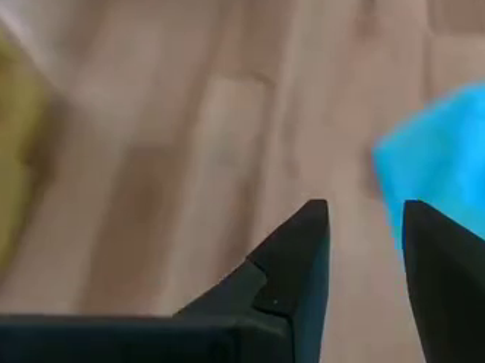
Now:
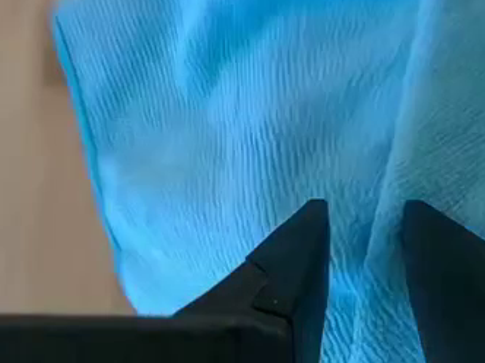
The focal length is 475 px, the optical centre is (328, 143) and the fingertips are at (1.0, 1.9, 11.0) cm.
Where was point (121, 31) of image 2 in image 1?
[424, 162]
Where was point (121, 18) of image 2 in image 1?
[425, 154]
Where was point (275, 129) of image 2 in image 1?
out of view
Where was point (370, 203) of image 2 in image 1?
out of view
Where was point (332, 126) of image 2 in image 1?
out of view
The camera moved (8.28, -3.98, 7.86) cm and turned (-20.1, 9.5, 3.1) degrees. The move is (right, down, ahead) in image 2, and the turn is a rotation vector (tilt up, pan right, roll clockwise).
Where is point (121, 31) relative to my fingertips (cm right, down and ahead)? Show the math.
Match in image 1: (424, 162)
Lens distortion: small
Corrected for the turn = (424, 162) rotated by (20.1, -9.5, -3.1) degrees = (342, -12)
Parallax in x = 342 - 121 = 221 px
Pixels from centre = 342 - 328 = 14 px
Depth = (focal length * move right - pixels from centre * move ahead) / parallax = (475 * 8.28 - 14 * 7.86) / 221 = (3933 - 110.04) / 221 = 3822.96 / 221 = 17.3 cm
Right of the camera = (x - centre x) * depth / focal length = (121 - 328) * 17.3 / 475 = -7.5 cm
Down from the camera = (y - centre y) * depth / focal length = (31 - 143) * 17.3 / 475 = -4.1 cm
From the fingertips = (right, down, depth) - fingertips = (-7.5, -4.1, 17.3) - (1.0, 1.9, 11.0) = (-8.5, -6.0, 6.3) cm
Would closing now pinch that exact spot? no
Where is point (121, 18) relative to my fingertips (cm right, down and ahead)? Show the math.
Match in image 1: (425, 154)
Lens distortion: small
Corrected for the turn = (425, 154) rotated by (20.1, -9.5, -3.1) degrees = (343, -21)
Parallax in x = 343 - 121 = 222 px
Pixels from centre = 343 - 328 = 15 px
Depth = (focal length * move right - pixels from centre * move ahead) / parallax = (475 * 8.28 - 15 * 7.86) / 222 = (3933 - 117.9) / 222 = 3815.1 / 222 = 17.2 cm
Right of the camera = (x - centre x) * depth / focal length = (121 - 328) * 17.2 / 475 = -7.5 cm
Down from the camera = (y - centre y) * depth / focal length = (18 - 143) * 17.2 / 475 = -4.5 cm
From the fingertips = (right, down, depth) - fingertips = (-7.5, -4.5, 17.2) - (1.0, 1.9, 11.0) = (-8.5, -6.4, 6.2) cm
Would closing now pinch that exact spot? no
